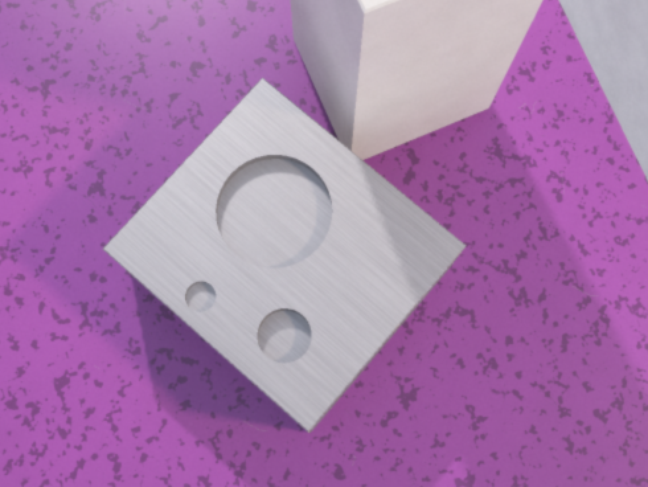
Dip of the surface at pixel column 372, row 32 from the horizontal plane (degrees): 90°
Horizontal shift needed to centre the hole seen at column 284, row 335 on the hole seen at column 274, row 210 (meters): 0.048 m
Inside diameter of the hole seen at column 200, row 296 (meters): 0.012 m
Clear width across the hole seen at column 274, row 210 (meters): 0.044 m
